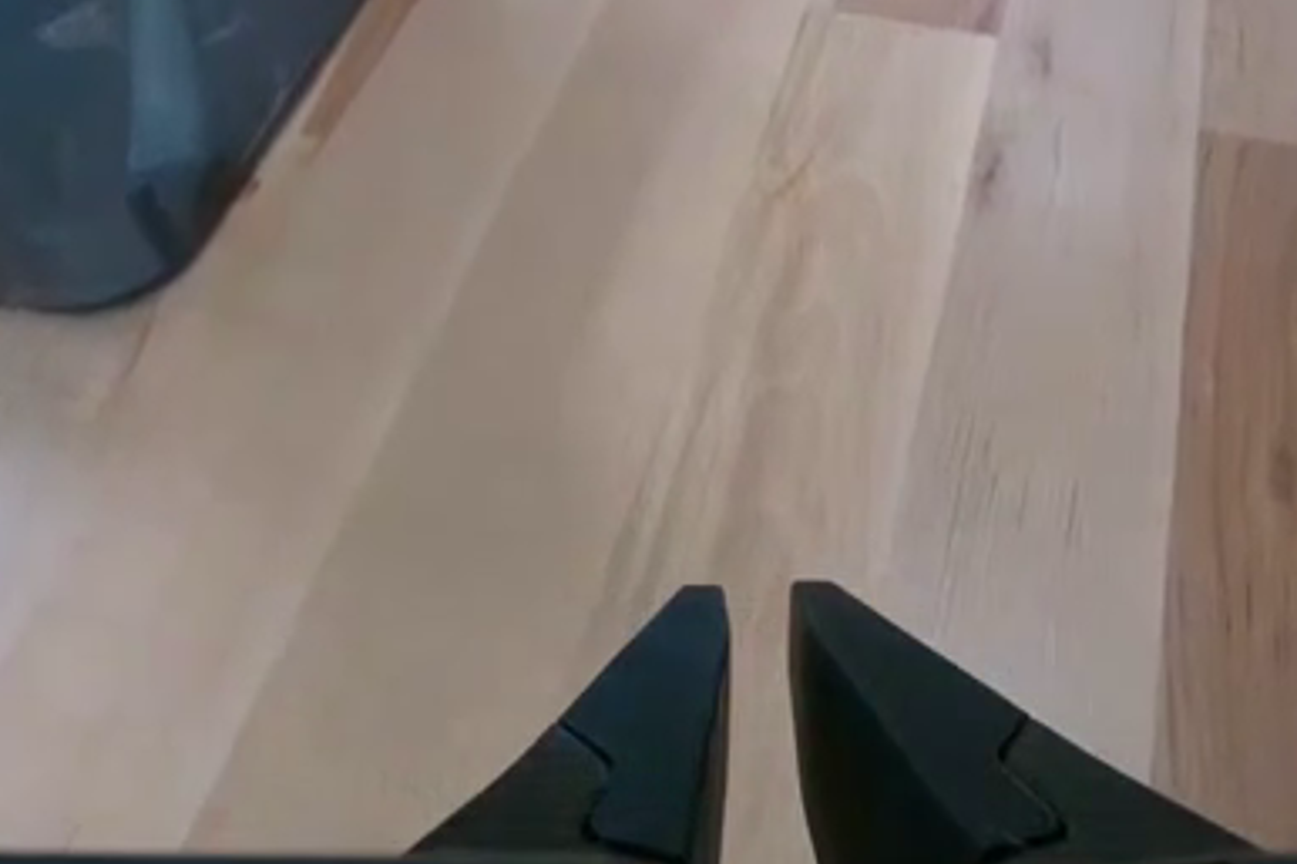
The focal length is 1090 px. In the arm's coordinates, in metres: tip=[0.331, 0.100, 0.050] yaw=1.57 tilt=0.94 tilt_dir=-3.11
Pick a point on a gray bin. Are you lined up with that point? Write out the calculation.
Gray bin: at (58, 105)
Spot straight below the gripper: (761, 806)
Offset right in the image ≈ -0.111 m
Offset up in the image ≈ 0.101 m
Image right, in the arm's axes = (cos(yaw), sin(yaw)) = (cos(1.57), sin(1.57)) = (0.001, 1.000)
Image up, in the arm's axes = (-sin(yaw), cos(yaw)) = (-1.000, 0.001)
Move = offset right * image right + offset up * image up = -0.111 * (0.001, 1.000) + 0.101 * (-1.000, 0.001) = (-0.101, -0.111) m
New position = tip + move = (0.331, 0.100) + (-0.101, -0.111) = (0.230, -0.011) m
Length of the move = sqrt((-0.101)^2 + (-0.111)^2) = 0.150 m
Lined up (within 0.02 m)? 0.150 >= 0.02, so no
